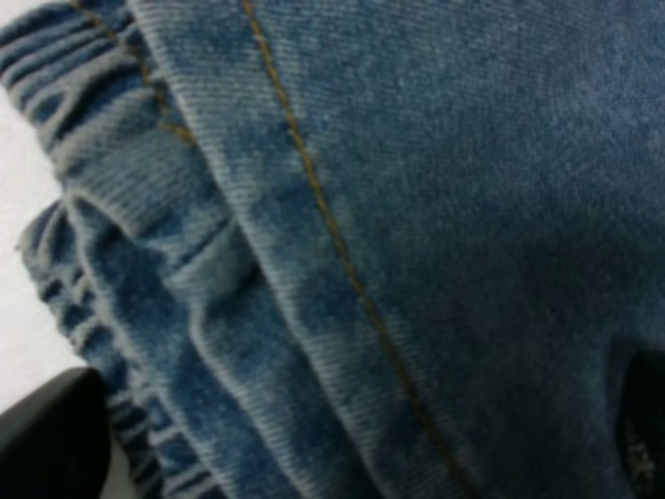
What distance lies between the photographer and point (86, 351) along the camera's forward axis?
0.333 ft

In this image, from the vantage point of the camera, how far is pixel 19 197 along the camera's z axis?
0.374 ft

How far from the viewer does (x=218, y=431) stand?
0.092 meters

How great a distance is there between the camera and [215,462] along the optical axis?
92 millimetres

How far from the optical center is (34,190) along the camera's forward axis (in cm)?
11.4

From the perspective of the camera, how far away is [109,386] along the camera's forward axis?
0.335ft

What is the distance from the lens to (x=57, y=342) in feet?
0.382
